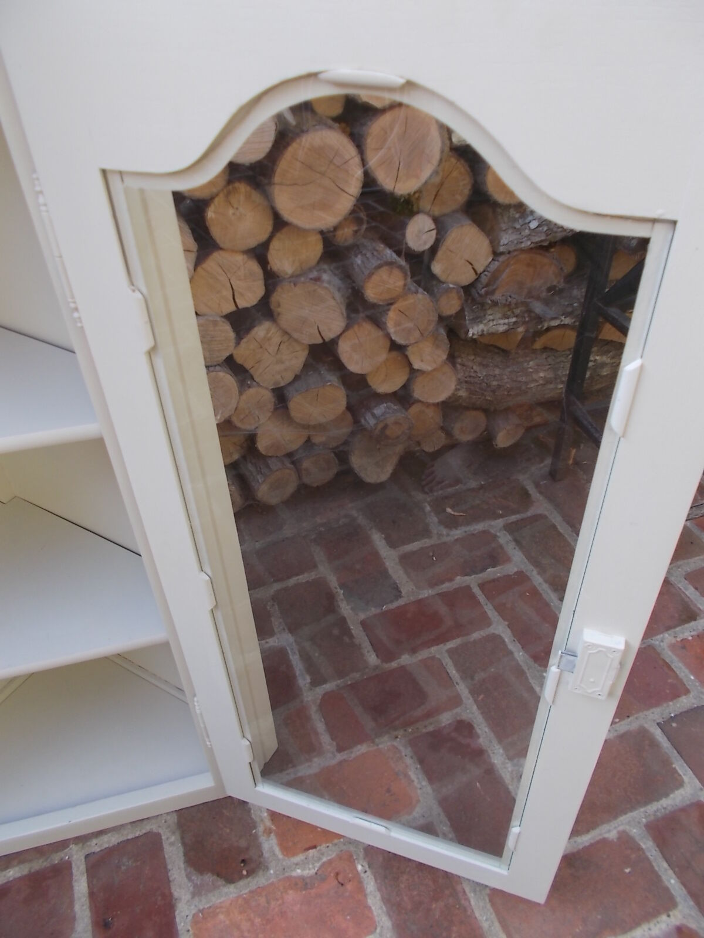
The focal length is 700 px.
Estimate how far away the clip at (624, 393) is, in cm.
39.3
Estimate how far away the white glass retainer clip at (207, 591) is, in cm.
64.7
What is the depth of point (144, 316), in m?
0.47
